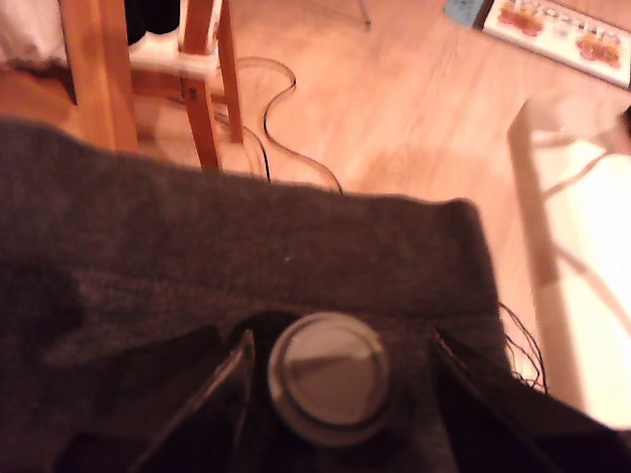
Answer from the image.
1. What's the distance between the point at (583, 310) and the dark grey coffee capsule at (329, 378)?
Just about 12.5 cm.
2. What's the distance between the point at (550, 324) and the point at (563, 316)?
Just about 0.7 cm.
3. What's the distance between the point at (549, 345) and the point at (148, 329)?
Just about 15.8 cm.
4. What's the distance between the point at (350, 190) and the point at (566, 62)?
Just about 108.7 cm.
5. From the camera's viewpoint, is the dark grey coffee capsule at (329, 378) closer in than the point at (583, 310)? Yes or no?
Yes.
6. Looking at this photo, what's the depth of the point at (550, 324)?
About 19.2 cm.
